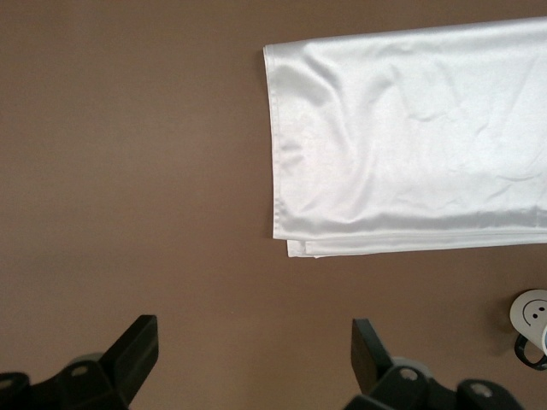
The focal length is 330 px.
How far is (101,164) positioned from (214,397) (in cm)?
48.2

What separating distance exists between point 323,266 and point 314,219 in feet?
0.292

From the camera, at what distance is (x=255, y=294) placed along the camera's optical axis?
596 mm

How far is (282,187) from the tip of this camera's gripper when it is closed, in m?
0.409

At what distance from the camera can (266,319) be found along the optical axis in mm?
602

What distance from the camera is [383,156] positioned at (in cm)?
54.4

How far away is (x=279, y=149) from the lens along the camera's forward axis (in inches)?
21.78

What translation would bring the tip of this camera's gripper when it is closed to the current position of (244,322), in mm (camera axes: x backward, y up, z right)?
(-441, -146, -47)

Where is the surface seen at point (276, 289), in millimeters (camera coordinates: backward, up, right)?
(-592, -145, 0)

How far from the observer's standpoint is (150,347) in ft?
0.472

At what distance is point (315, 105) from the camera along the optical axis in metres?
0.536

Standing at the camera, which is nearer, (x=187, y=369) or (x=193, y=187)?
(x=193, y=187)

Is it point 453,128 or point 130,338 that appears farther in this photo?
point 453,128

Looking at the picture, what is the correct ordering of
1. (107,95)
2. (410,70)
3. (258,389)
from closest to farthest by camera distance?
(410,70) → (107,95) → (258,389)

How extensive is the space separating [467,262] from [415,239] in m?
0.102

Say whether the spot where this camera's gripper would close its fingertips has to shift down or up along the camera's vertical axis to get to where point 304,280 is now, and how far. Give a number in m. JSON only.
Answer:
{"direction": "down", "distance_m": 0.065}

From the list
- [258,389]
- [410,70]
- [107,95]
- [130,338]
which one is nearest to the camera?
[130,338]

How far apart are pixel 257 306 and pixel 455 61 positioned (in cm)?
52.3

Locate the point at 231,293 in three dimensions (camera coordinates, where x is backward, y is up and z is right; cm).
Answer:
(-59.8, -15.3, -8.1)

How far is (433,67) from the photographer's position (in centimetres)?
51.9

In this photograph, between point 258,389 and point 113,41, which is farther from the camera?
point 258,389

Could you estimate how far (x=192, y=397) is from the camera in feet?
2.082

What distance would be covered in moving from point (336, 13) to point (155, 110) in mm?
333

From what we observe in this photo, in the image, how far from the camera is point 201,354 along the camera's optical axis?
0.620 m

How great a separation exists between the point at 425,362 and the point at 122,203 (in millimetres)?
615

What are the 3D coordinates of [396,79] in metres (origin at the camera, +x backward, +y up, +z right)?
(-0.525, 0.207, 0.191)

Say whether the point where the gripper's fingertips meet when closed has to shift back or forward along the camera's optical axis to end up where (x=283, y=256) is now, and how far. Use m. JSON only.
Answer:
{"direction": "forward", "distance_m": 0.418}
